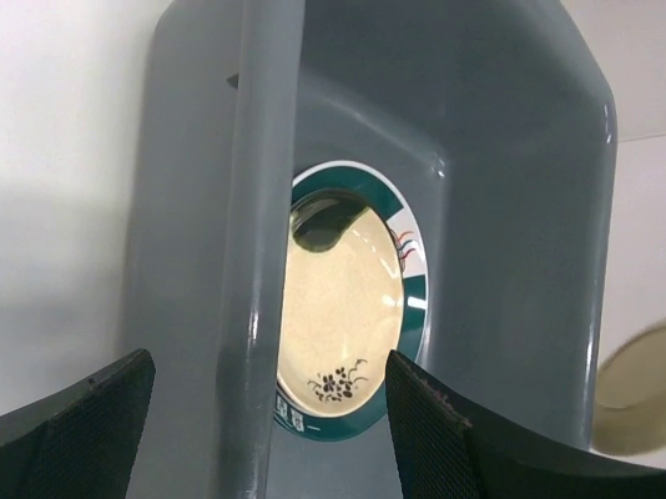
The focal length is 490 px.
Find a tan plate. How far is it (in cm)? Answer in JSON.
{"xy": [342, 296], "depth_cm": 34.5}
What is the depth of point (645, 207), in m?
0.706
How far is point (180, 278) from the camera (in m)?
0.200
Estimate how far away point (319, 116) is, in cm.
35.9
